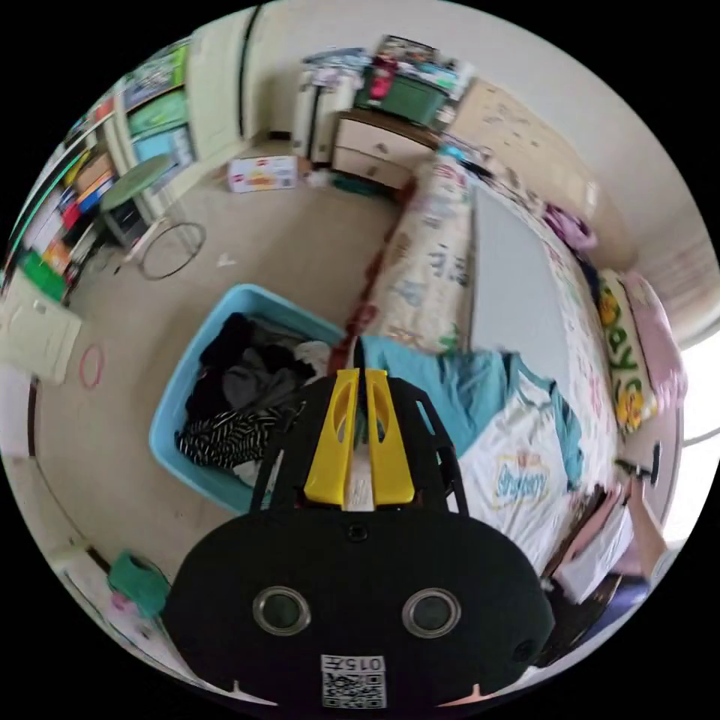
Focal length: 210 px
depth margin the spot at pixel (364, 217) over the spot at pixel (431, 304): 61 centimeters
range to the spot at pixel (527, 415): 37 centimeters
lens-to-spot at pixel (469, 272) distance: 45 centimeters
foreground pick, the spot at pixel (448, 358) vs the spot at pixel (267, 375): the spot at pixel (448, 358)
